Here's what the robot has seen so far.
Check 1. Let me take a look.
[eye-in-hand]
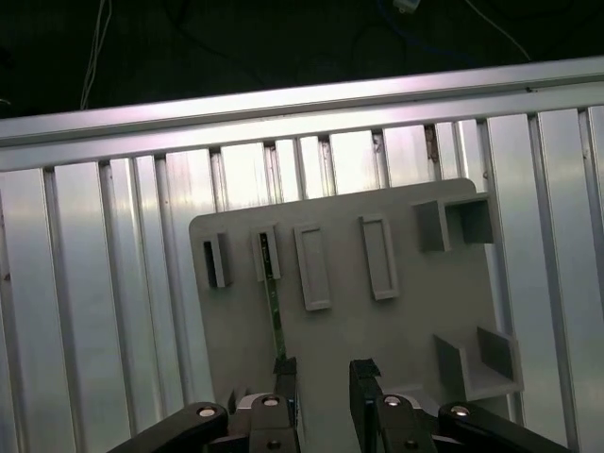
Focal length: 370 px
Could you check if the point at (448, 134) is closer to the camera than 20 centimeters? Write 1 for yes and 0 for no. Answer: 0
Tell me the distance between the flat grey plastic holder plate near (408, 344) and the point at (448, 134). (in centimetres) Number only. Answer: 15.7
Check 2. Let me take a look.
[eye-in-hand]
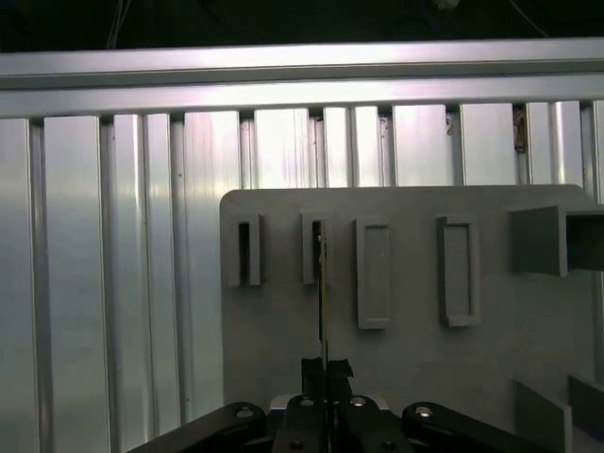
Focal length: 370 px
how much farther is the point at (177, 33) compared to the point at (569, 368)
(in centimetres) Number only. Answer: 83.5
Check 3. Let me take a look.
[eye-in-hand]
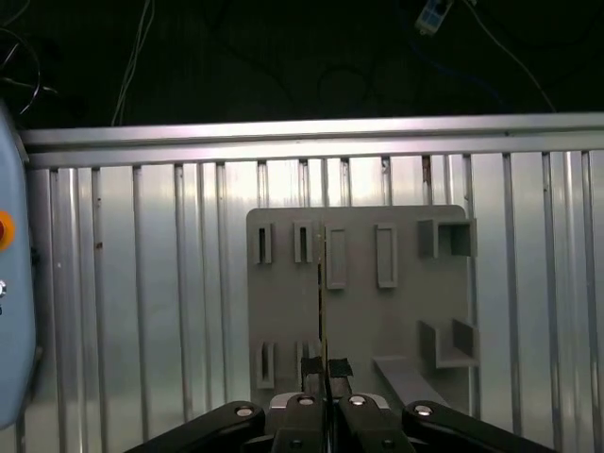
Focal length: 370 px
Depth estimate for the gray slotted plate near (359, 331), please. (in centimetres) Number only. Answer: 34.9
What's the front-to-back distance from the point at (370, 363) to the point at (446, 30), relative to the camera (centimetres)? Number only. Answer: 84.6
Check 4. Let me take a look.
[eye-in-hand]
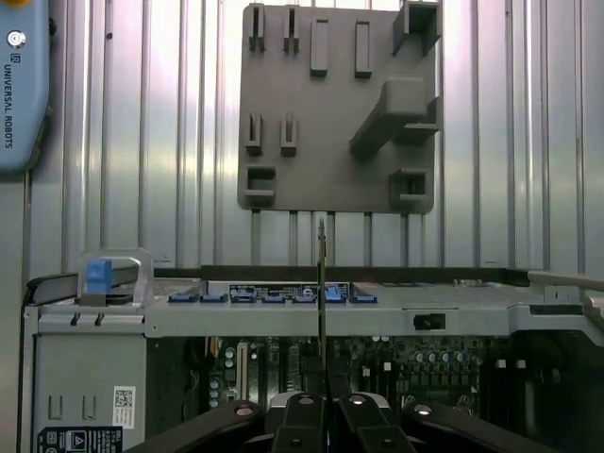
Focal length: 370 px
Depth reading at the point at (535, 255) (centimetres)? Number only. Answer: 40.5
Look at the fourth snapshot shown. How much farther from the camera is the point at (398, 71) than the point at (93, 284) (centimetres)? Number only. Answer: 17.0
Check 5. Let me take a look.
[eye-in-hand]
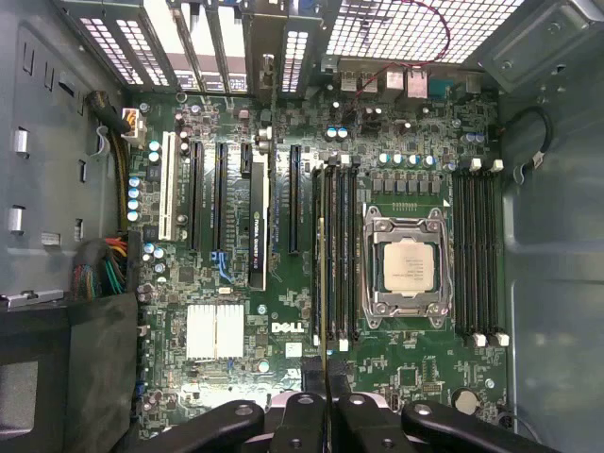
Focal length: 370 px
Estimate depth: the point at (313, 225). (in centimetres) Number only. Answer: 31.0
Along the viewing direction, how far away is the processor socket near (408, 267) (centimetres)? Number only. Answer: 31.2
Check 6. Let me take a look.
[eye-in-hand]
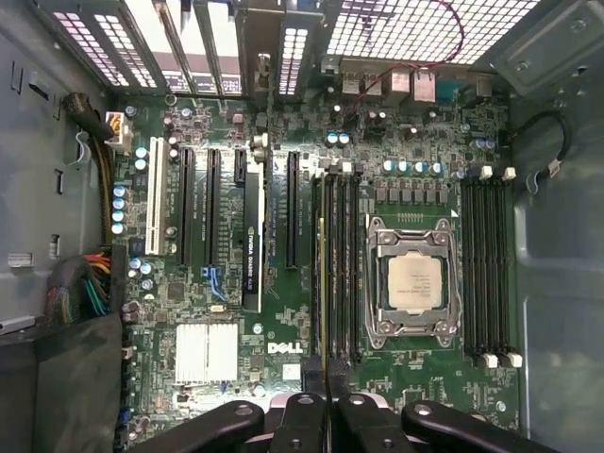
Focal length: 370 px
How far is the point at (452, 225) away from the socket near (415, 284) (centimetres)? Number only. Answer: 6.1
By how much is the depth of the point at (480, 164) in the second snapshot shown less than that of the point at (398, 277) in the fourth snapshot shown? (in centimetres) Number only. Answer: 16.5
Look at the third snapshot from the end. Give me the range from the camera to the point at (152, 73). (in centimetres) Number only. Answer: 39.6
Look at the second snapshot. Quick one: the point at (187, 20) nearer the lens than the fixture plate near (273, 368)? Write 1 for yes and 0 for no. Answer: 0
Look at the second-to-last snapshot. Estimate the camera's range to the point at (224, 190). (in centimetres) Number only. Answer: 30.3
